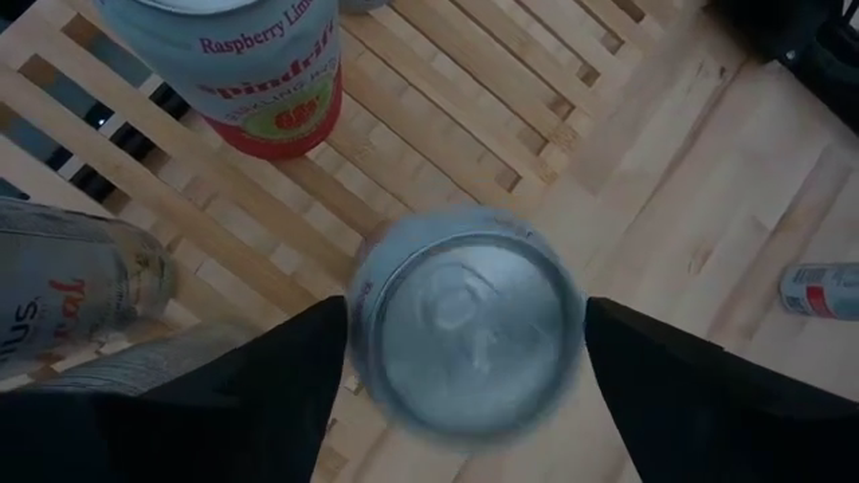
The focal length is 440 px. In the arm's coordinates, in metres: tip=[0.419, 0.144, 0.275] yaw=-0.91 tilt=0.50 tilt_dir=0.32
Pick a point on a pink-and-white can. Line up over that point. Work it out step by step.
Pink-and-white can: pixel (463, 337)
Spot straight below the gripper: (472, 321)
Error right in the image ≈ -0.006 m
Error up in the image ≈ -0.003 m
Image right, in the arm's axes = (cos(yaw), sin(yaw)) = (cos(-0.91), sin(-0.91)) = (0.614, -0.790)
Image up, in the arm's axes = (-sin(yaw), cos(yaw)) = (0.790, 0.614)
Move = error right × image right + error up × image up = -0.006 × (0.614, -0.790) + (-0.003) × (0.790, 0.614) = (-0.006, 0.003) m
Target = tip + move = (0.419, 0.144) + (-0.006, 0.003) = (0.413, 0.147) m
Distance to move = √((-0.006)² + 0.003²) = 0.007 m
Lined up already (within 0.02 m)? 0.007 < 0.02, so yes
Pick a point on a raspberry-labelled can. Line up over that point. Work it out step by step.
Raspberry-labelled can: pixel (248, 67)
Spot straight below the gripper: (472, 321)
Error right in the image ≈ -0.059 m
Error up in the image ≈ 0.069 m
Image right, in the arm's axes = (cos(yaw), sin(yaw)) = (cos(-0.91), sin(-0.91)) = (0.614, -0.790)
Image up, in the arm's axes = (-sin(yaw), cos(yaw)) = (0.790, 0.614)
Move = error right × image right + error up × image up = -0.059 × (0.614, -0.790) + 0.069 × (0.790, 0.614) = (0.018, 0.089) m
Target = tip + move = (0.419, 0.144) + (0.018, 0.089) = (0.437, 0.233) m
Distance to move = √(0.018² + 0.089²) = 0.091 m
Lined up already (within 0.02 m)? 0.091 ≥ 0.02, so no
